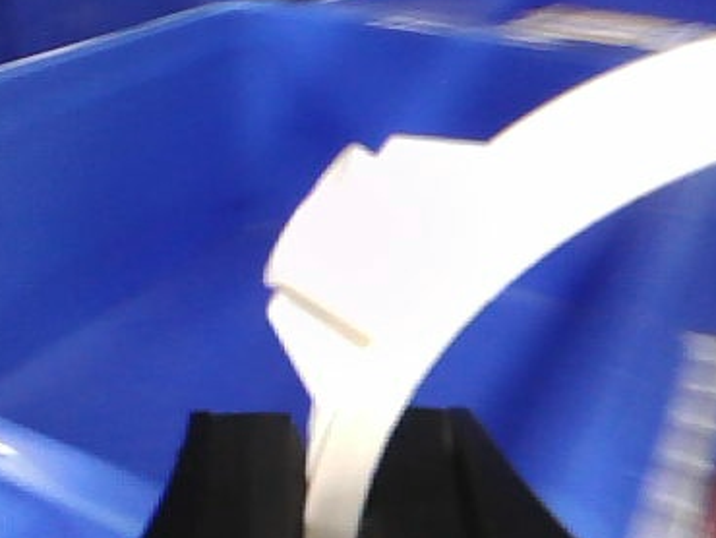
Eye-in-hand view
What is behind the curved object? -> The inside of an open blue bin is behind it.
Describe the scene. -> A bright white curved object with an angular, notched end is held up close to the camera, between dark gripper fingers at the bottom. Behind it is a large, open blue container, which looks blurry. Parts of other pale objects are visible near the right side and the top right.
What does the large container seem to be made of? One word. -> Plastic
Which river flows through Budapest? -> The Danube
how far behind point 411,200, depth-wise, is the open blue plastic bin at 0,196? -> Close to 34.7 cm.
